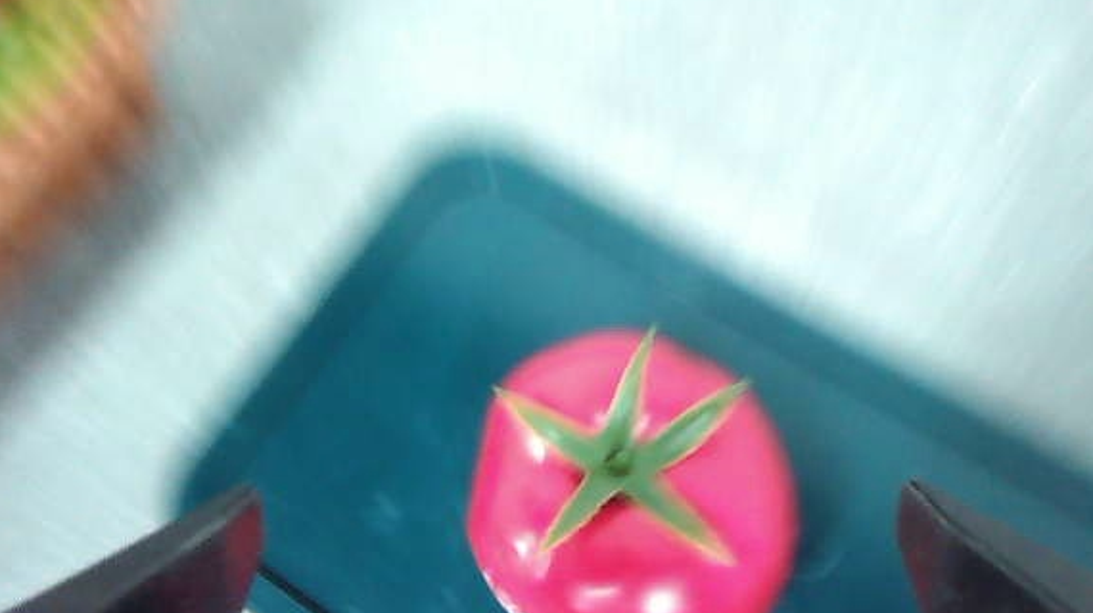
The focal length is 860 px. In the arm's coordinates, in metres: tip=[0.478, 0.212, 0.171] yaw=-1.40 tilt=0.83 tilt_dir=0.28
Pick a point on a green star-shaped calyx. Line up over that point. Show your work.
Green star-shaped calyx: pixel (622, 454)
Spot straight below the gripper: (618, 582)
Error right in the image ≈ 0.001 m
Error up in the image ≈ 0.025 m
Image right, in the arm's axes = (cos(yaw), sin(yaw)) = (cos(-1.40), sin(-1.40)) = (0.170, -0.985)
Image up, in the arm's axes = (-sin(yaw), cos(yaw)) = (0.985, 0.170)
Move = error right × image right + error up × image up = 0.001 × (0.170, -0.985) + 0.025 × (0.985, 0.170) = (0.025, 0.003) m
New position = tip + move = (0.478, 0.212) + (0.025, 0.003) = (0.503, 0.215) m
Length of the move = √(0.025² + 0.003²) = 0.025 m
Lined up to begin with (within 0.02 m)? 0.025 ≥ 0.02, so no
